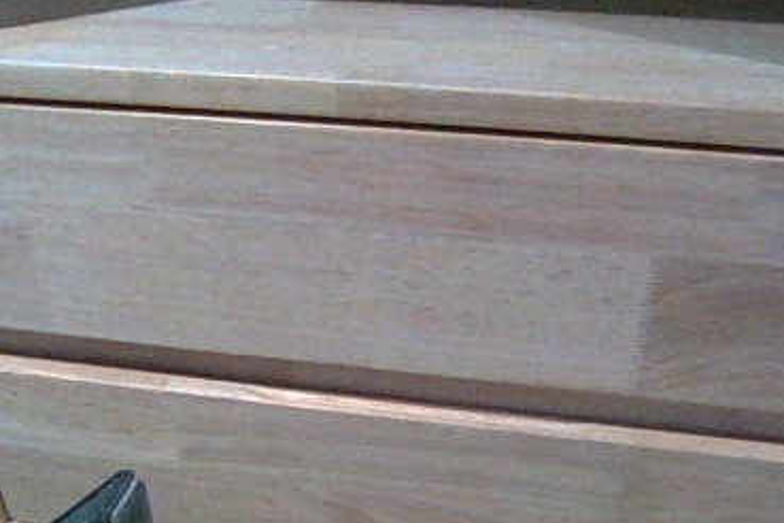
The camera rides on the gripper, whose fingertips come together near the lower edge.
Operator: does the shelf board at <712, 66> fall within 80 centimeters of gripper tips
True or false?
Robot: True.
